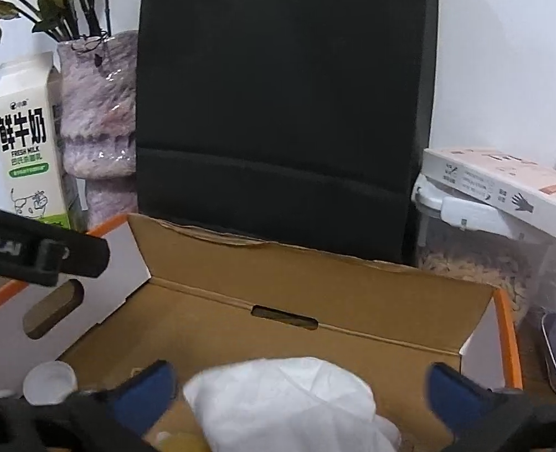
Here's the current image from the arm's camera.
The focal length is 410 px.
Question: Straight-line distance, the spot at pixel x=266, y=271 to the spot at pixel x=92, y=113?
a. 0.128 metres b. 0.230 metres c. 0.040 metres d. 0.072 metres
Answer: b. 0.230 metres

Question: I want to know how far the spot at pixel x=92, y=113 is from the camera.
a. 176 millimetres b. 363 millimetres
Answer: b. 363 millimetres

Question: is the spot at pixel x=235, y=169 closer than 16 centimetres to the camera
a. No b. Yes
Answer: a. No

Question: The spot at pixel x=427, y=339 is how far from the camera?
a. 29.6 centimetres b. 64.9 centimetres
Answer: a. 29.6 centimetres

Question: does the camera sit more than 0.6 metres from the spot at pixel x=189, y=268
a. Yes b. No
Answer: b. No

